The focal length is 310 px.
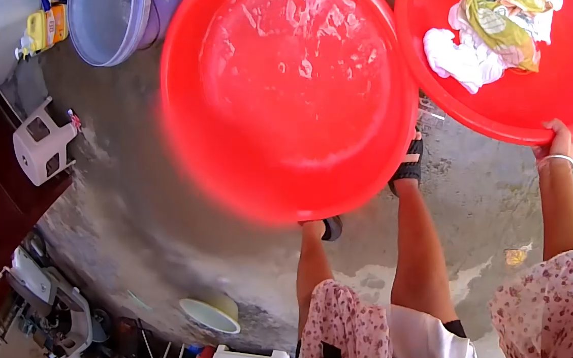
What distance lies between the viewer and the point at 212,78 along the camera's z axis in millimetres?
893

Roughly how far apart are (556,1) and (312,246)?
3.158 feet

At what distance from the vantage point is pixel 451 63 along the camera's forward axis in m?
0.58

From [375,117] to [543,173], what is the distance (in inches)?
20.05

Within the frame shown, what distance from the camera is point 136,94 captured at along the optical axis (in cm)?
101.0

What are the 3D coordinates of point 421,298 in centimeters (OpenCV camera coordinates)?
(22.6, 22.5, 50.2)

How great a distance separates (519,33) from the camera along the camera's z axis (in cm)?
44.7

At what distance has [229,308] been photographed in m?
1.67

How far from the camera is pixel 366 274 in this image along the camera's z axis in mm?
1337

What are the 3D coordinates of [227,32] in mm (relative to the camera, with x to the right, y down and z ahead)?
(-182, -385, 787)

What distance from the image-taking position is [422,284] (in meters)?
0.53

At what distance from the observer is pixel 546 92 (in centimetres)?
46.1

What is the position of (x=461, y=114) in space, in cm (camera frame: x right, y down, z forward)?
(28.2, -10.2, 44.5)

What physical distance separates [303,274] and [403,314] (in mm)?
387

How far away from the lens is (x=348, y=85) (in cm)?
78.4

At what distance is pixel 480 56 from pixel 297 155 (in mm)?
607
